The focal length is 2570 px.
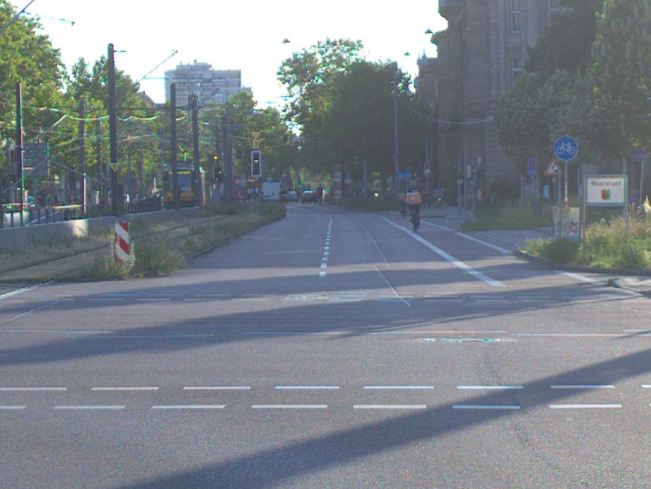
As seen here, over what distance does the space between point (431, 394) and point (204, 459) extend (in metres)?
4.87

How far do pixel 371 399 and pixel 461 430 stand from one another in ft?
8.69

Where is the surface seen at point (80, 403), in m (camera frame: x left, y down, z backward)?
(1.78, 1.15, -18.67)

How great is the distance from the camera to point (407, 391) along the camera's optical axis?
781 inches

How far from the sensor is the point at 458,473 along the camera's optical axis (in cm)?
1398

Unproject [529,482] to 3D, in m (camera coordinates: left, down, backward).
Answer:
(-1.08, 1.25, -13.55)

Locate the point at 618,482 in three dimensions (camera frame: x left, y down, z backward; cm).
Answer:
(-155, 125, -1355)

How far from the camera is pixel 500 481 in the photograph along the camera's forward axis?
1375 cm

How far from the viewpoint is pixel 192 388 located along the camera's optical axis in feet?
65.8

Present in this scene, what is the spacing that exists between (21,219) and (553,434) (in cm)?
4629

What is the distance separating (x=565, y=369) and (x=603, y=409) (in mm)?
4040

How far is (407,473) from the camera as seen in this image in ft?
45.9

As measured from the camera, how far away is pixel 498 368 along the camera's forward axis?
22198 millimetres

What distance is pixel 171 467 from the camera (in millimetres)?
14339

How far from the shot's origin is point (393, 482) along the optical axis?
13.6m

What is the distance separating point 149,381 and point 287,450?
19.1 feet

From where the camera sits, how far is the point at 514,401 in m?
18.7
